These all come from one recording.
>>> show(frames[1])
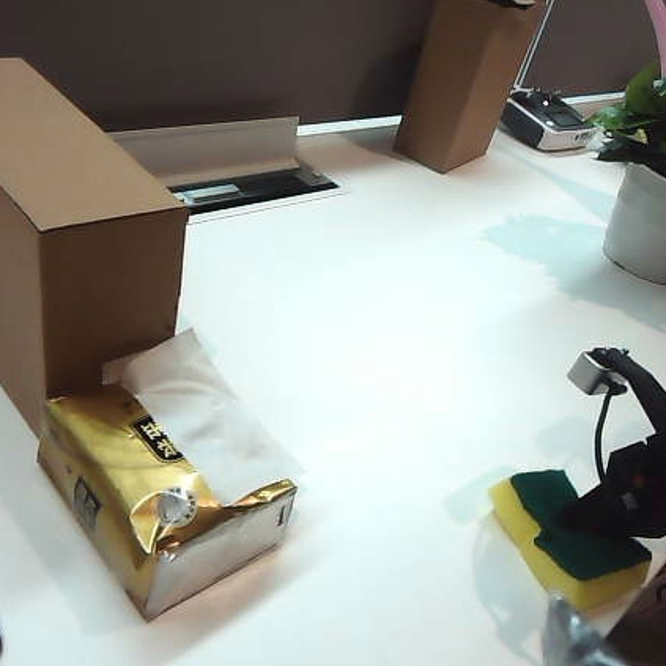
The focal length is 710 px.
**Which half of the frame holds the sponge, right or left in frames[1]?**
Right.

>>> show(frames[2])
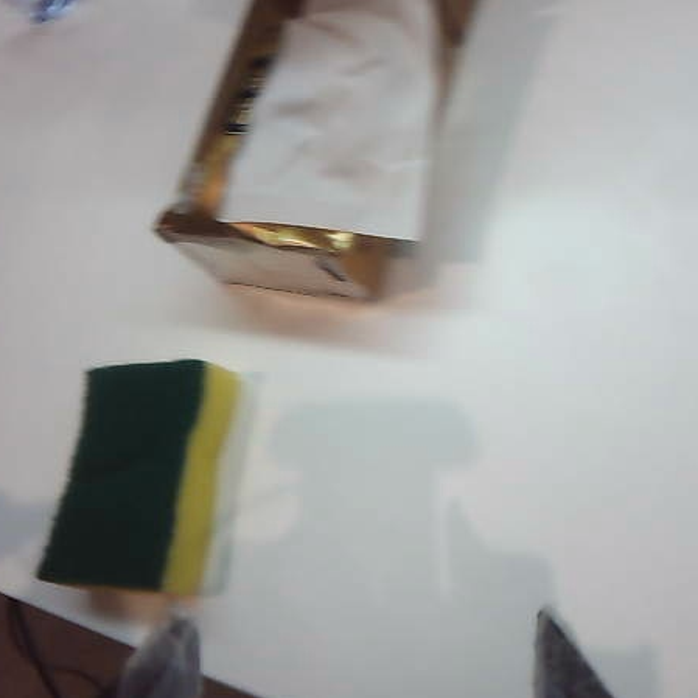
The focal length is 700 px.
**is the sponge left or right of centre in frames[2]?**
Left.

